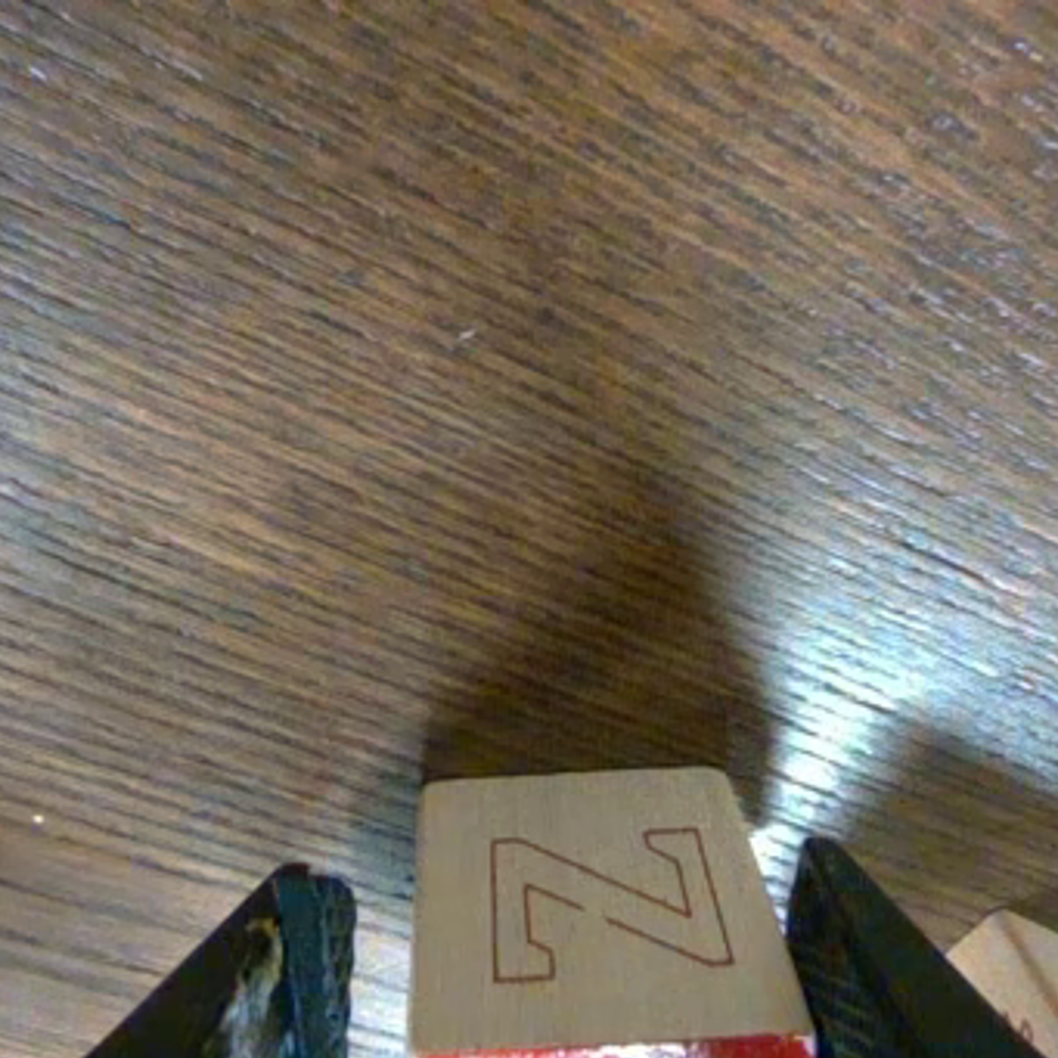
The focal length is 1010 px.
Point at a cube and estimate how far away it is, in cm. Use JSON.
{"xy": [606, 994], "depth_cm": 7.7}
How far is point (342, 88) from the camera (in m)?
0.07
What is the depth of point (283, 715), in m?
0.10
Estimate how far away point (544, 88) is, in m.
0.07
